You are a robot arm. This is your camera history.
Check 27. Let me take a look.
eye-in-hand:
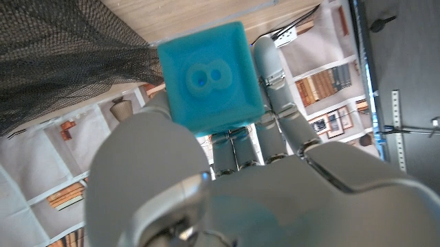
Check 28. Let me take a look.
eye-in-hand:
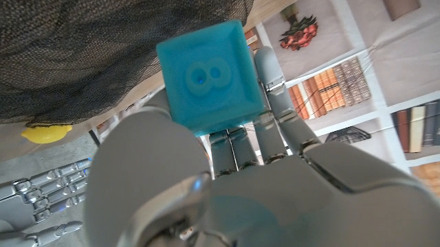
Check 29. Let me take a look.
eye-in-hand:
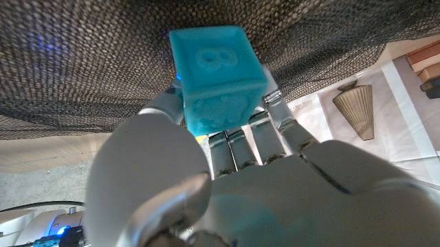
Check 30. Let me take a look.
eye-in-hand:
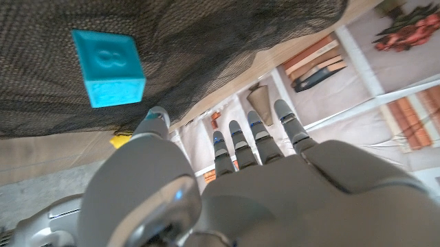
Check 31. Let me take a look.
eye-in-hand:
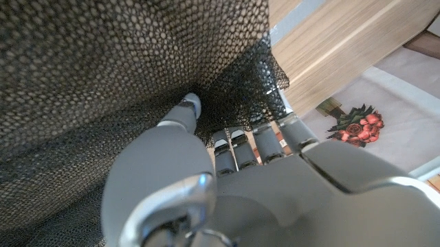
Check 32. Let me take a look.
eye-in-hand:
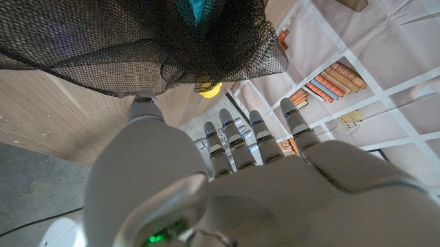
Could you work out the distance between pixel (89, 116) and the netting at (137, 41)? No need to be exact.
19 centimetres
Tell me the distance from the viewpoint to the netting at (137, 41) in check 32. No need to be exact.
24 centimetres
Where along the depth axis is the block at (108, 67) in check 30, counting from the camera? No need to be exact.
15 centimetres
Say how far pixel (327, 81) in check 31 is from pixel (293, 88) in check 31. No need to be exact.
10 centimetres
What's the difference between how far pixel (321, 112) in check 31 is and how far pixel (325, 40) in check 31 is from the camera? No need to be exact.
16 centimetres
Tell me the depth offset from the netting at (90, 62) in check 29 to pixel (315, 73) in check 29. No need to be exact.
10 centimetres
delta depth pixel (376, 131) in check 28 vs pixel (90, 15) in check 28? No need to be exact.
22 centimetres
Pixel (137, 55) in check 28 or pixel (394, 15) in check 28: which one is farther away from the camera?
pixel (394, 15) in check 28
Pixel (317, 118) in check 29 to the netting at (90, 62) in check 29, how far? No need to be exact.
51 centimetres
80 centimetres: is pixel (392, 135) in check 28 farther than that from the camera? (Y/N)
N
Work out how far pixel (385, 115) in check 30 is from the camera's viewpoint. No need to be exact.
34 centimetres
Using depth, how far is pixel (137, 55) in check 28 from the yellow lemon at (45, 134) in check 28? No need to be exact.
34 centimetres
